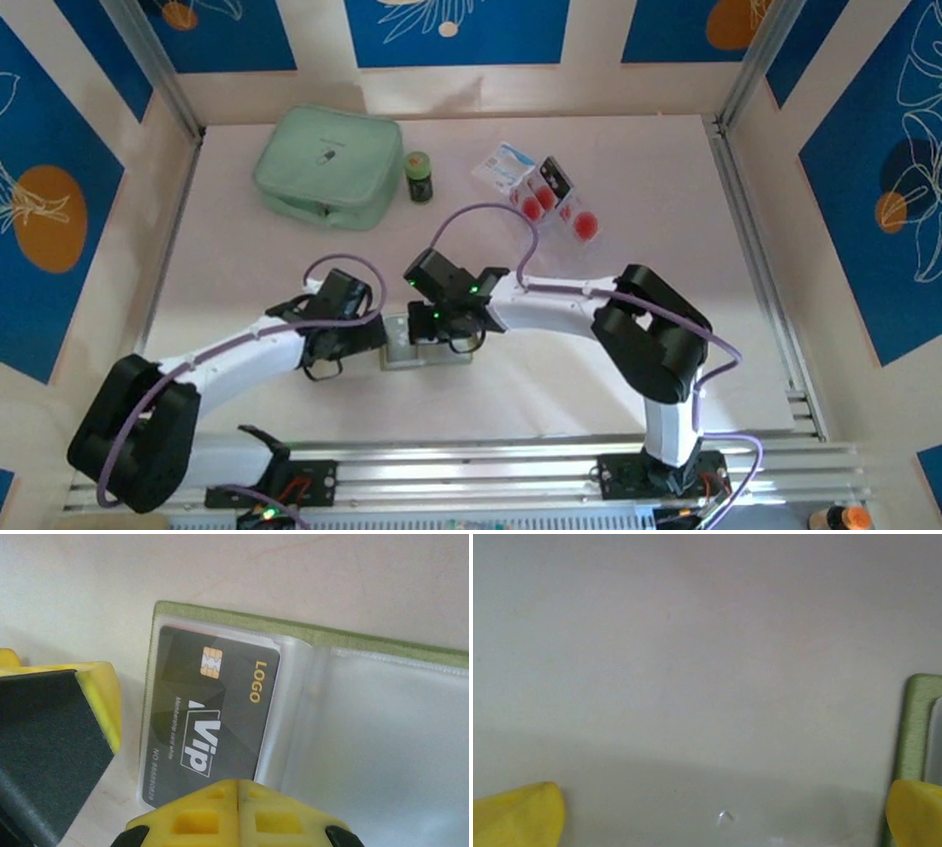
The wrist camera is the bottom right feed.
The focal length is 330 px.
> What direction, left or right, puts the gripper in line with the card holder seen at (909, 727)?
right
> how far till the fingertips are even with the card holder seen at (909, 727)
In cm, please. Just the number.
2.0
